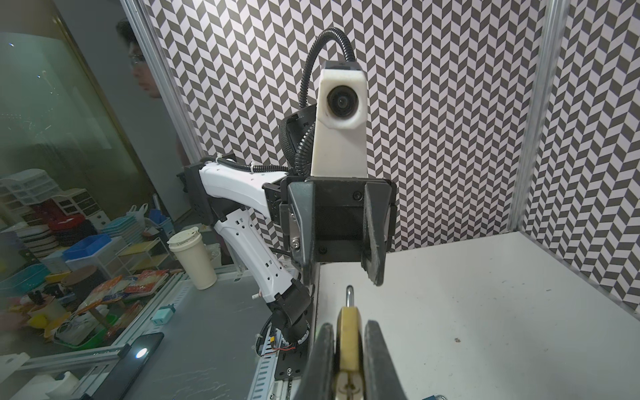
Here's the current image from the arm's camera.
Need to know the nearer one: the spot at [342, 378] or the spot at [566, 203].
Looking at the spot at [342, 378] and the spot at [566, 203], the camera sits closer to the spot at [342, 378].
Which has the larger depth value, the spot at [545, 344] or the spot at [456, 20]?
Measured from the camera, the farther of the spot at [545, 344] and the spot at [456, 20] is the spot at [456, 20].
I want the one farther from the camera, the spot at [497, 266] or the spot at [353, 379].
Of the spot at [497, 266] and the spot at [353, 379], the more distant from the viewpoint is the spot at [497, 266].
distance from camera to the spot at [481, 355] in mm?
The distance between the lens and the spot at [481, 355] is 458 millimetres.
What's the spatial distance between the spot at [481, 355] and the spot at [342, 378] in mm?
A straight line from the spot at [481, 355] to the spot at [342, 378] would be 535 millimetres long.
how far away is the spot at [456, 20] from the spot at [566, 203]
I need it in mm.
Going straight from the spot at [566, 203] to the spot at [456, 20] covers 560 millimetres.
